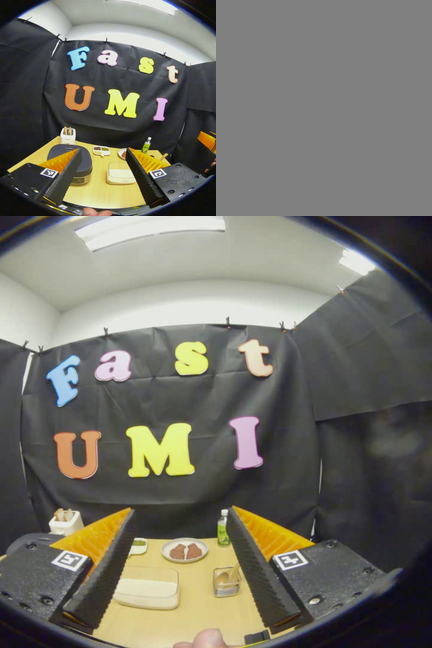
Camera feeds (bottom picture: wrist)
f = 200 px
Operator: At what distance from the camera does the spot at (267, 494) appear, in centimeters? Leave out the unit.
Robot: 103.0
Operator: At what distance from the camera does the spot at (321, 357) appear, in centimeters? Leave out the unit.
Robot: 101.3
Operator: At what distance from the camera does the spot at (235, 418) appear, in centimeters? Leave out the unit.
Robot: 108.4
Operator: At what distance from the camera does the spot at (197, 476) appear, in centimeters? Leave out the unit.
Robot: 100.2
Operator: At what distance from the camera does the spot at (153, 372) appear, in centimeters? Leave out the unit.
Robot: 104.7
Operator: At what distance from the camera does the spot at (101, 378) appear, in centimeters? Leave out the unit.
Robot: 96.6
